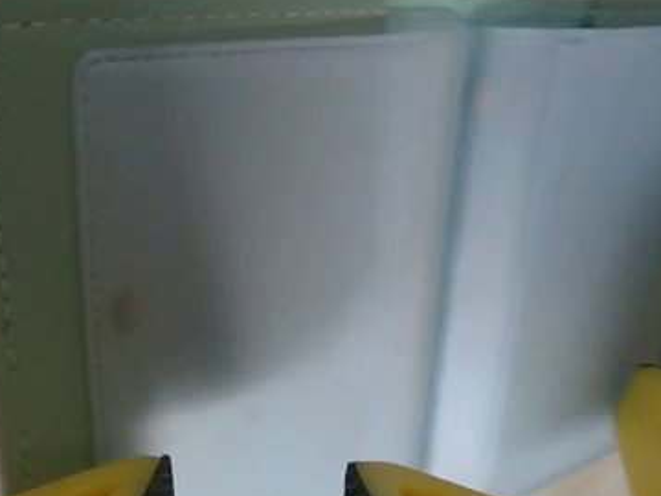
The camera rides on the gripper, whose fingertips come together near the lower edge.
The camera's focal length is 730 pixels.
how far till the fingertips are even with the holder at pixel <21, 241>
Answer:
It's 7 mm.
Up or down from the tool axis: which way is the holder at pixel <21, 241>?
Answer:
Move the gripper up.
